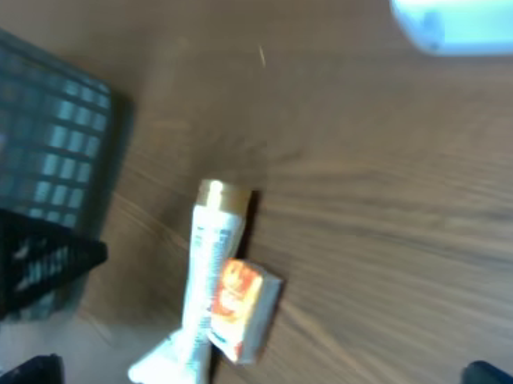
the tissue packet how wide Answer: 5.4 centimeters
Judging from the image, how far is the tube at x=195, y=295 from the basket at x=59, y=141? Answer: 31.3 centimeters
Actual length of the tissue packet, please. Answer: 7.8 centimeters
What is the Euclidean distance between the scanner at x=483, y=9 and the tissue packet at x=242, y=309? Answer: 25.3 centimeters
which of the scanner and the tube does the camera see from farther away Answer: The tube
